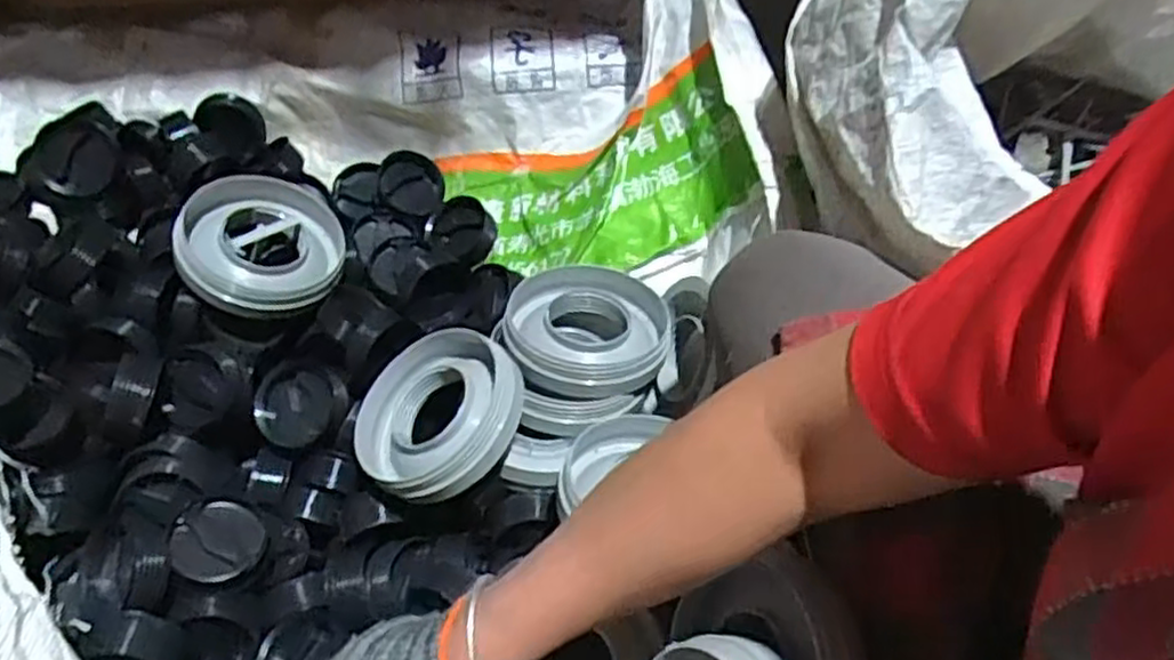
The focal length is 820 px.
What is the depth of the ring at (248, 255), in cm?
71.2
